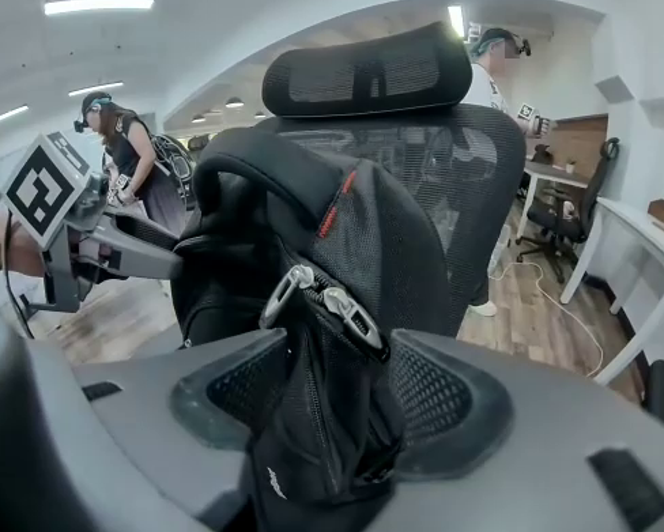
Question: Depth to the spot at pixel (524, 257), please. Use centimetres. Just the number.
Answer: 151.1

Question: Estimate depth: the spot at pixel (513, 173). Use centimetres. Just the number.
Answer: 21.4

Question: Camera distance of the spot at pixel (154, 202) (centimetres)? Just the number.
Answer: 101.6

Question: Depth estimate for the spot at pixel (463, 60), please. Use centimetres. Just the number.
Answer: 15.7

